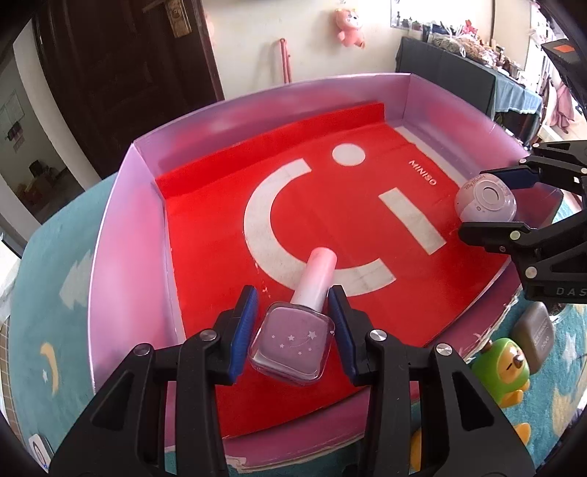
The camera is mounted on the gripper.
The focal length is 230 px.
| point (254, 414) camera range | 9.3 centimetres |
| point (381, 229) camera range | 15.6 centimetres |
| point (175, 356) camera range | 6.7 centimetres |
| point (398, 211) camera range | 16.3 centimetres |
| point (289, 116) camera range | 19.3 centimetres |
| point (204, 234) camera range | 16.8 centimetres |
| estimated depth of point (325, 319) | 10.0 centimetres |
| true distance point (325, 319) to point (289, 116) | 17.9 centimetres |
